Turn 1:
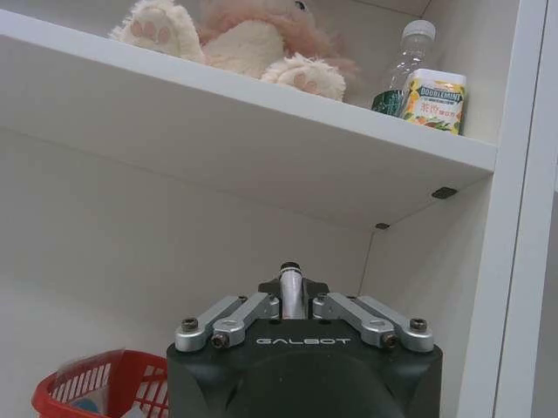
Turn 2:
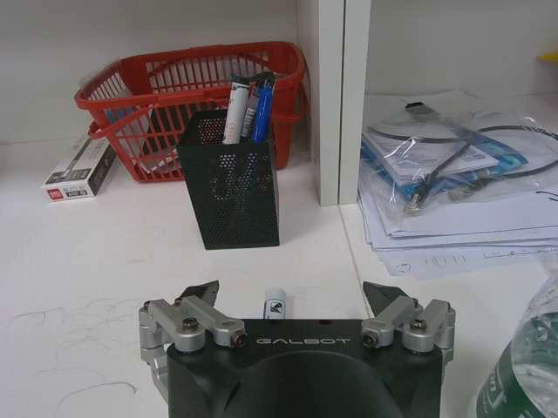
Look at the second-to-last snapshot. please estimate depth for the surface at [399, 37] about 50.1 centimetres
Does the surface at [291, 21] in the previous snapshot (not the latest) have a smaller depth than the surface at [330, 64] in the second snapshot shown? no
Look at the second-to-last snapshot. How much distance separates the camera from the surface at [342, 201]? about 34.1 centimetres
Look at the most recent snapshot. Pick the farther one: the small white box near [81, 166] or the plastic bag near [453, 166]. the small white box
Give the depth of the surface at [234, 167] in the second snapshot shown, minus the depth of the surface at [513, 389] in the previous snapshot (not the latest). 9.2 centimetres
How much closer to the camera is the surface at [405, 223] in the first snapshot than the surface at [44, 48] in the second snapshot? 14.4 centimetres
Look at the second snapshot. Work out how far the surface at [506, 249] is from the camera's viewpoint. about 29.0 centimetres
